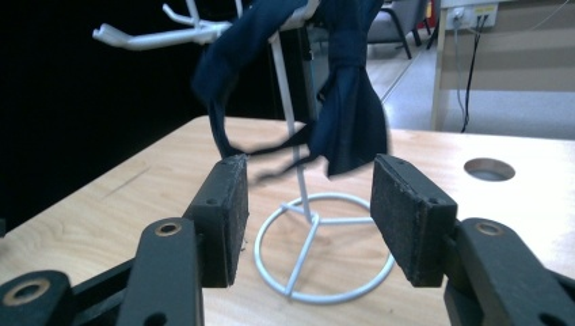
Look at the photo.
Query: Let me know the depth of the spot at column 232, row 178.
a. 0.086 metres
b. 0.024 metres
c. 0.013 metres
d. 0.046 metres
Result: a
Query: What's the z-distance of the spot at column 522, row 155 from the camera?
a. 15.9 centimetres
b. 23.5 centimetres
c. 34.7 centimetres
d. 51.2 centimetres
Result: c
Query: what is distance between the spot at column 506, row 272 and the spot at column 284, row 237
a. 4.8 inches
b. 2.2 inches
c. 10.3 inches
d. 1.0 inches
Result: c
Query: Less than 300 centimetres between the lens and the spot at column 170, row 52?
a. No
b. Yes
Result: b
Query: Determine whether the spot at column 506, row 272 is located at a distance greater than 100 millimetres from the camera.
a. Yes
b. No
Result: b
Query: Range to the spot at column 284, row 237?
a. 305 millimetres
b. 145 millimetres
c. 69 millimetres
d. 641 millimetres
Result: a
